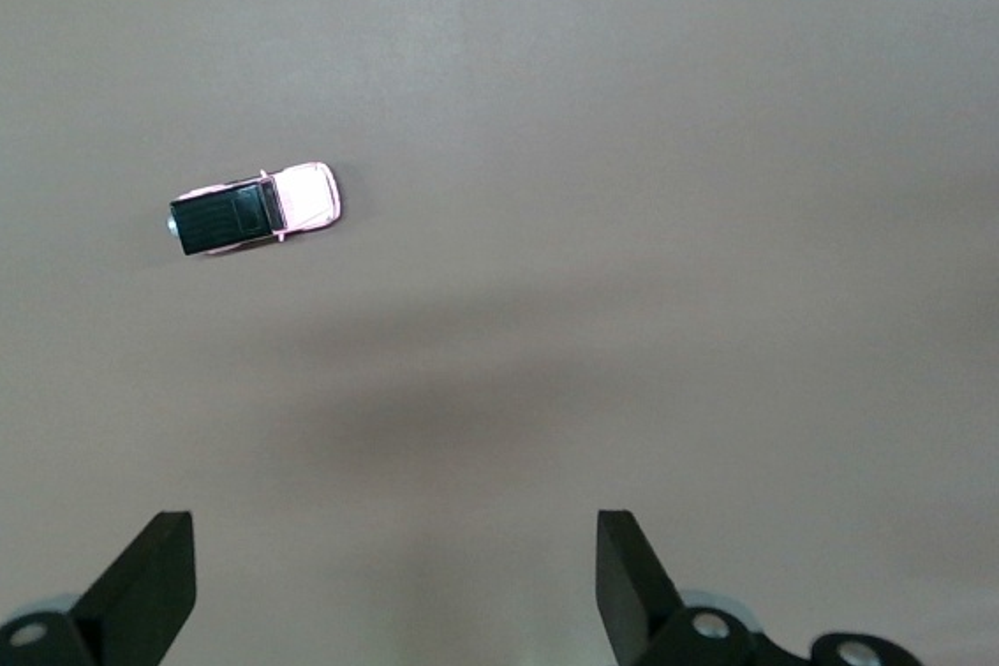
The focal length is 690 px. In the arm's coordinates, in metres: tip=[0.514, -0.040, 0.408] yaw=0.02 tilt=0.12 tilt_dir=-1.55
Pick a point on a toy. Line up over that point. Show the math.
Toy: pixel (254, 210)
Where the gripper would land: (428, 236)
Error right in the picture: about -0.133 m
Error up in the picture: about 0.030 m
Picture right, in the arm's axes = (cos(yaw), sin(yaw)) = (cos(0.02), sin(0.02)) = (1.000, 0.020)
Picture up, in the arm's axes = (-sin(yaw), cos(yaw)) = (-0.020, 1.000)
Move = error right * picture right + error up * picture up = -0.133 * (1.000, 0.020) + 0.030 * (-0.020, 1.000) = (-0.134, 0.027) m
Goal = tip + move = (0.514, -0.040) + (-0.134, 0.027) = (0.380, -0.013) m
Length of the move = sqrt((-0.134)^2 + 0.027^2) = 0.137 m
Lined up before moving (within 0.02 m)? 0.137 >= 0.02, so no
